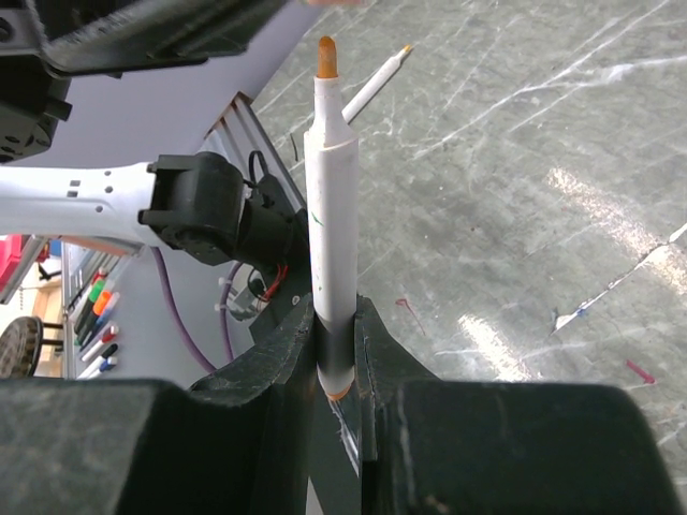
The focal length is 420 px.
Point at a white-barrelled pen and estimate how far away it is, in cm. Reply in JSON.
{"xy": [330, 142], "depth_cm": 9.3}
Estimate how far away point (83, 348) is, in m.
0.719
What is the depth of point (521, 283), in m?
0.298
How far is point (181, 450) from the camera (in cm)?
3.9
